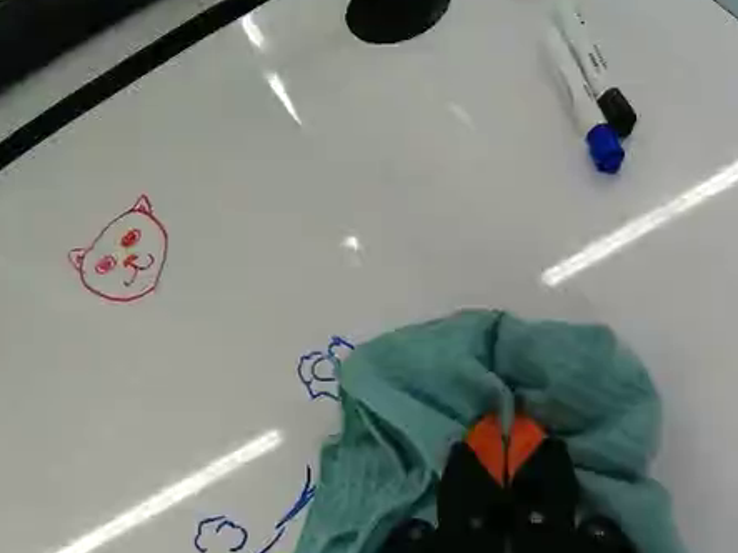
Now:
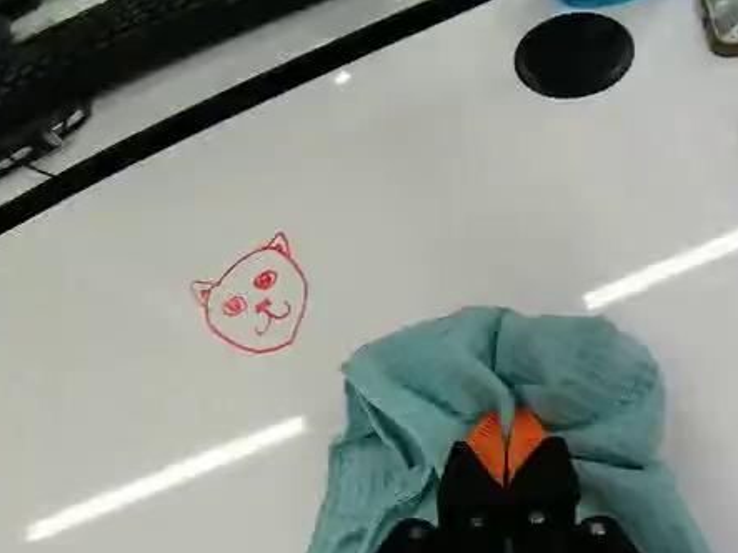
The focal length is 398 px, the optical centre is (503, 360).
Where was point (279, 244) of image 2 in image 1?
[142, 205]
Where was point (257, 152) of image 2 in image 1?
[121, 129]
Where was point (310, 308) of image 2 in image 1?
[174, 260]
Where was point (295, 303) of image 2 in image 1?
[157, 254]
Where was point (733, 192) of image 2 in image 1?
[531, 106]
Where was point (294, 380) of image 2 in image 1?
[158, 319]
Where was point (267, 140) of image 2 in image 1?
[130, 118]
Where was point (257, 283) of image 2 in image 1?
[124, 242]
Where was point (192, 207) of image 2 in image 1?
[66, 186]
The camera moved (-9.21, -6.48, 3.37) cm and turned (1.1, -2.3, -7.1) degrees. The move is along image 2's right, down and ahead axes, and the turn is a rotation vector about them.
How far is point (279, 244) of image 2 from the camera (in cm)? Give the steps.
In image 1: (142, 205)
Lens distortion: too large to triangulate
Estimated depth ≈ 28.5 cm
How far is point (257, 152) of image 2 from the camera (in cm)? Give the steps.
In image 1: (121, 129)
Lens distortion: too large to triangulate
Estimated depth ≈ 31.6 cm
